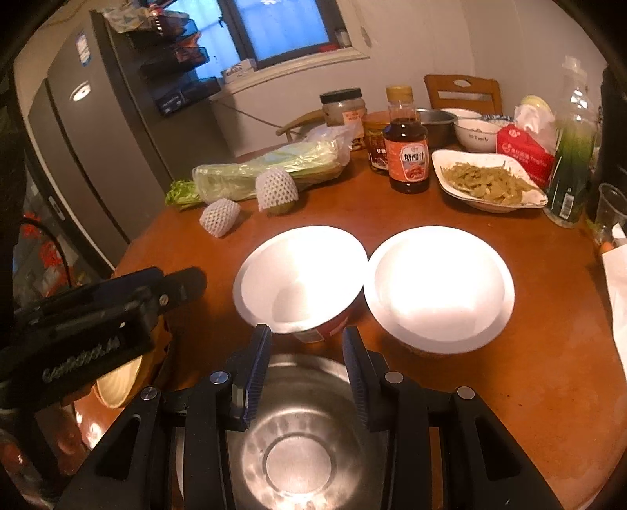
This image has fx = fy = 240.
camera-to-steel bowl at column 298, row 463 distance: 128 millimetres
